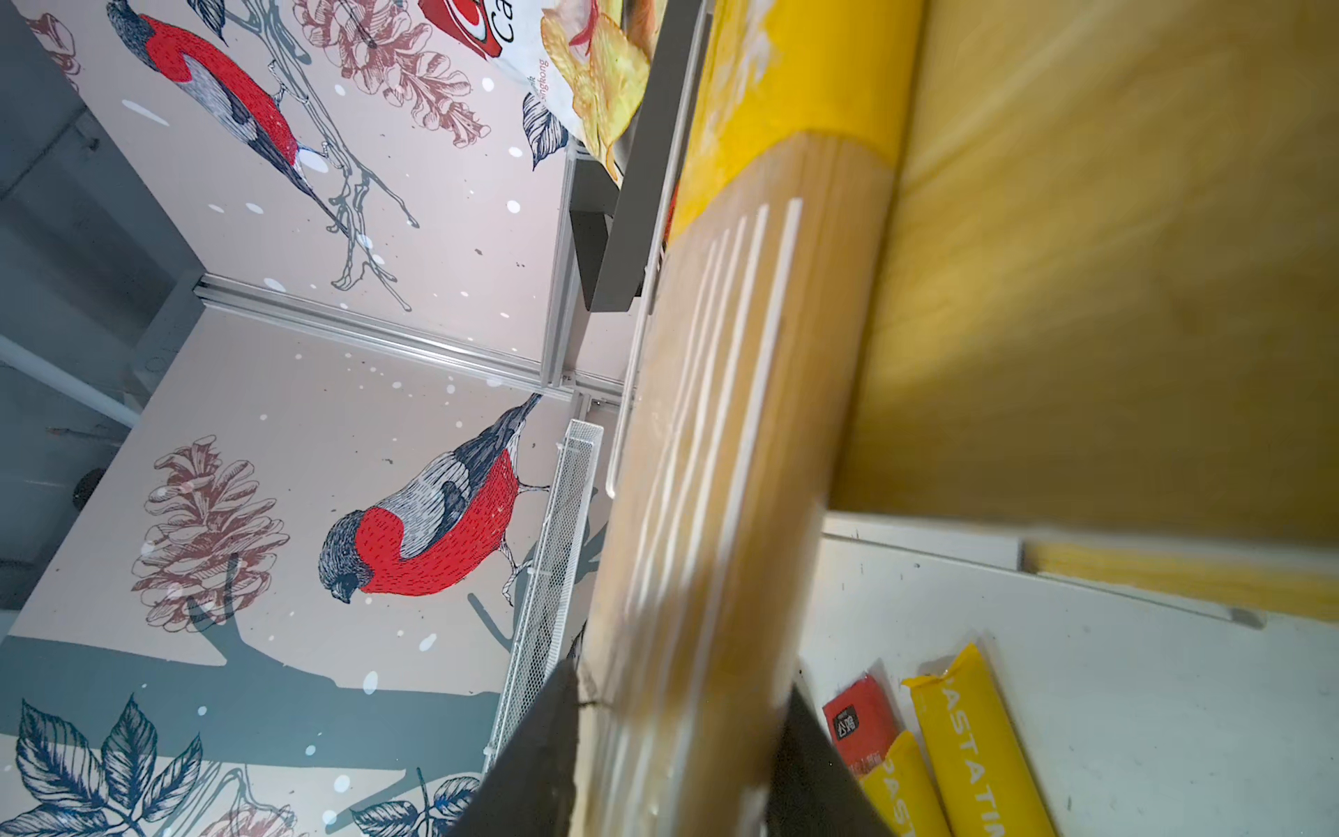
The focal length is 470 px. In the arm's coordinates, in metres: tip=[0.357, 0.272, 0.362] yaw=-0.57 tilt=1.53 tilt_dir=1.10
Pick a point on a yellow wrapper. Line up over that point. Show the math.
Yellow wrapper: pixel (987, 789)
Spot straight below the gripper: (662, 679)
Error right in the picture ≈ -0.205 m, after correcting for the viewing angle (in raw pixels, the point is right of the landing spot)
Error up in the picture ≈ 0.092 m, after correcting for the viewing angle (in raw pixels, the point is below the landing spot)
Picture right, in the arm's axes = (cos(yaw), sin(yaw)) = (cos(-0.57), sin(-0.57)) = (0.842, -0.540)
Picture up, in the arm's axes = (-sin(yaw), cos(yaw)) = (0.540, 0.842)
Move = error right × picture right + error up × picture up = -0.205 × (0.842, -0.540) + 0.092 × (0.540, 0.842) = (-0.123, 0.188) m
New position = tip + move = (0.357, 0.272) + (-0.123, 0.188) = (0.234, 0.460) m
Distance to move = √((-0.123)² + 0.188²) = 0.225 m
Lined up before the move (within 0.02 m)? 0.225 ≥ 0.02, so no
